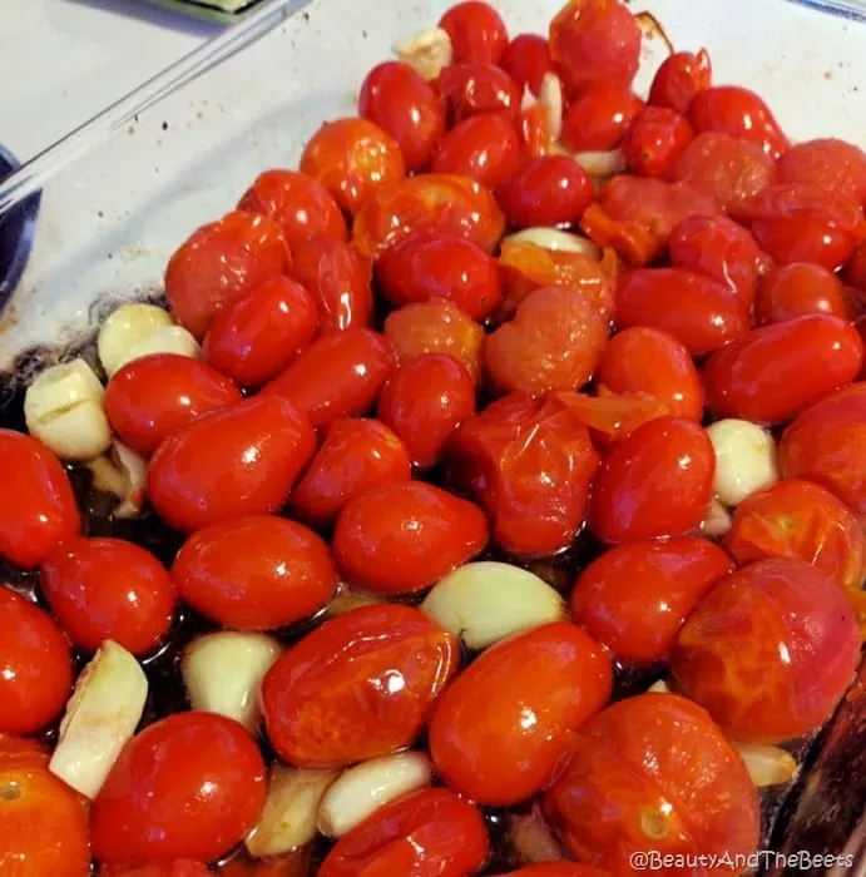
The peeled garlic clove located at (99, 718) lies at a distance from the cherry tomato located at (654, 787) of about 0.085 metres.
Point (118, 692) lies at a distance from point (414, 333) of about 0.089 metres.
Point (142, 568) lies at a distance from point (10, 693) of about 0.030 metres.
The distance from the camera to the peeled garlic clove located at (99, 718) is 0.251 metres.
